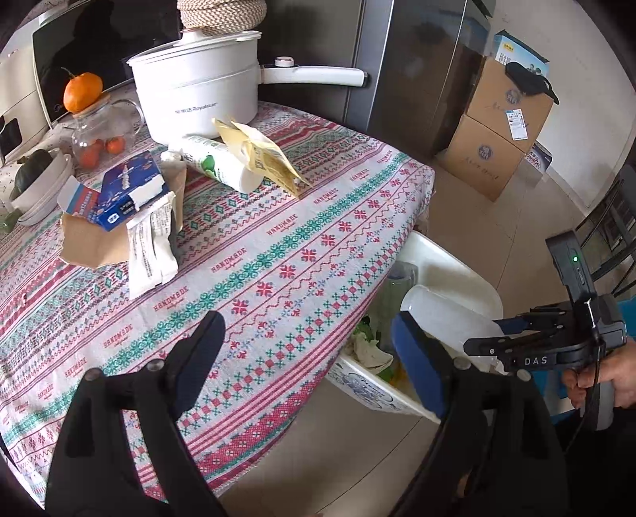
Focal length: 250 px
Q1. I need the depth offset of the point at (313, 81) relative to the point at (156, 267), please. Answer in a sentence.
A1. In this image, the point at (313, 81) is behind the point at (156, 267) by roughly 0.173 meters.

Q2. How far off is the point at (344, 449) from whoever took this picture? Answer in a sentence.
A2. The point at (344, 449) appears at a camera distance of 0.361 meters.

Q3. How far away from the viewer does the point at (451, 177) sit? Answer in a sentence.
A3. The estimated depth of the point at (451, 177) from the camera is 0.943 meters.

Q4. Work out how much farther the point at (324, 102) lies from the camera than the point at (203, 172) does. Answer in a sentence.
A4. The depth of the point at (324, 102) exceeds that of the point at (203, 172) by 0.241 meters.

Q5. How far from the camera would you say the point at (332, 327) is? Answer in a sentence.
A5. From where the picture was taken, the point at (332, 327) is about 0.202 meters away.

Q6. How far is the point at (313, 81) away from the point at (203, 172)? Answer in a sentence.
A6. The vector from the point at (313, 81) to the point at (203, 172) has a length of 0.273 meters.

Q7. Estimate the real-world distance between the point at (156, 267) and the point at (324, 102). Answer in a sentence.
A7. The distance from the point at (156, 267) to the point at (324, 102) is 0.538 meters.

